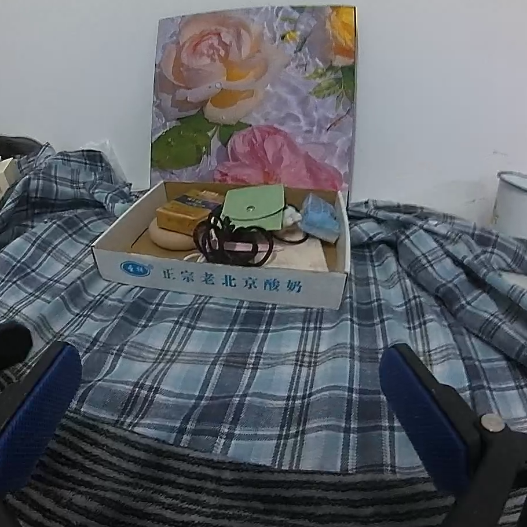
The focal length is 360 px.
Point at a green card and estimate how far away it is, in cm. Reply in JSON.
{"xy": [249, 207], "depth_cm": 38.8}
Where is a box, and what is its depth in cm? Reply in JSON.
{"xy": [2, 175], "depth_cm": 46.9}
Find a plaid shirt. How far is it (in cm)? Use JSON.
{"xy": [249, 381], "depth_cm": 22.5}
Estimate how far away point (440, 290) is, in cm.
28.1
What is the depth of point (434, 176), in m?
0.461
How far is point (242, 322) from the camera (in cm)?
28.3
